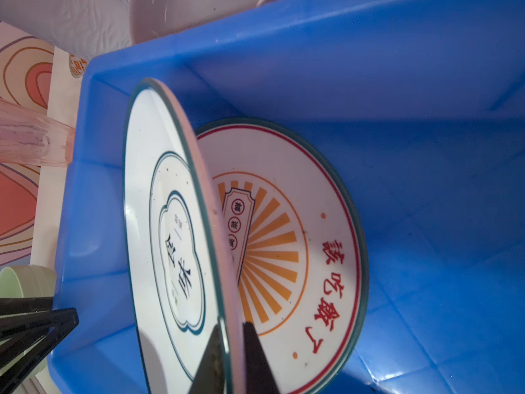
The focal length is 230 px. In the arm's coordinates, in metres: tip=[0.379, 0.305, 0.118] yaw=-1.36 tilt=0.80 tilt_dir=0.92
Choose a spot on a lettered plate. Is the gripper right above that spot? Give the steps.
Lettered plate: at (291, 217)
Where the gripper would land: (292, 292)
Error right in the picture ≈ 0.001 m
Error up in the picture ≈ 0.049 m
Picture right, in the arm's axes = (cos(yaw), sin(yaw)) = (cos(-1.36), sin(-1.36)) = (0.209, -0.978)
Picture up, in the arm's axes = (-sin(yaw), cos(yaw)) = (0.978, 0.209)
Move = error right × picture right + error up × picture up = 0.001 × (0.209, -0.978) + 0.049 × (0.978, 0.209) = (0.048, 0.009) m
New position = tip + move = (0.379, 0.305) + (0.048, 0.009) = (0.427, 0.314) m
Length of the move = √(0.048² + 0.009²) = 0.049 m
Lined up (within 0.02 m)? 0.049 ≥ 0.02, so no
